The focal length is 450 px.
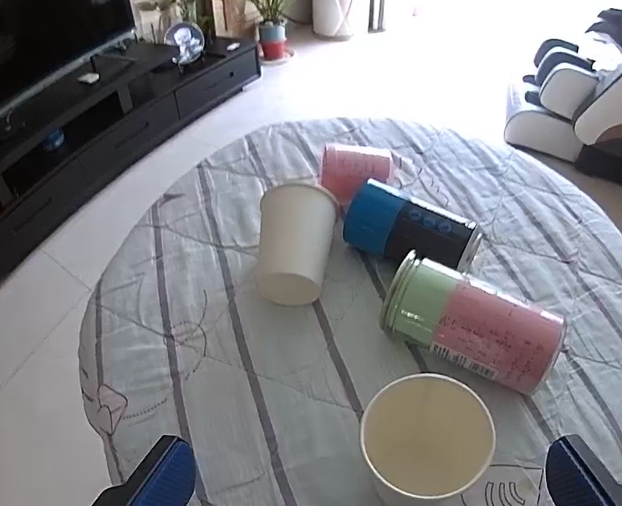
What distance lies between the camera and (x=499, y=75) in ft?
7.439

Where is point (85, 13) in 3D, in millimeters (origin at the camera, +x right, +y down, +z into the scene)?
(-898, -950, 1416)

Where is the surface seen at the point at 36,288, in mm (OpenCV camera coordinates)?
(-968, 89, 1362)

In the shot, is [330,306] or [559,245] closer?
[330,306]

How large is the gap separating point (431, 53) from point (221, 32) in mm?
1221

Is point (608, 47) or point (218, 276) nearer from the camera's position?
point (218, 276)

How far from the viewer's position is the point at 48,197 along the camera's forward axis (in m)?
1.443

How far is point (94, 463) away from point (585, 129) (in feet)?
6.529

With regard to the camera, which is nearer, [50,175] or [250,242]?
[250,242]

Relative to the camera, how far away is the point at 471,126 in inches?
74.47

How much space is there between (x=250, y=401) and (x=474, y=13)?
337.7cm

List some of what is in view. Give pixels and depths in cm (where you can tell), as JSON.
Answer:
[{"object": "white paper cup", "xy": [427, 450]}, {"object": "blue-and-black can", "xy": [411, 230], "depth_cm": 36.6}, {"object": "round table", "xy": [232, 387], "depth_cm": 33.1}, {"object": "pink-and-green can", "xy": [473, 322], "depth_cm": 29.6}, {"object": "small pink cup", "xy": [356, 168], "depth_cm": 42.5}]

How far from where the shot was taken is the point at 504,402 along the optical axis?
12.14 inches

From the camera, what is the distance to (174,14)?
6.349ft

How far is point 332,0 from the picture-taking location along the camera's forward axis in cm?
244.0

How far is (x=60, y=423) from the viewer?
103.6 cm

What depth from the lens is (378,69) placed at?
2280 millimetres

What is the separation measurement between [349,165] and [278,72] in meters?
2.076
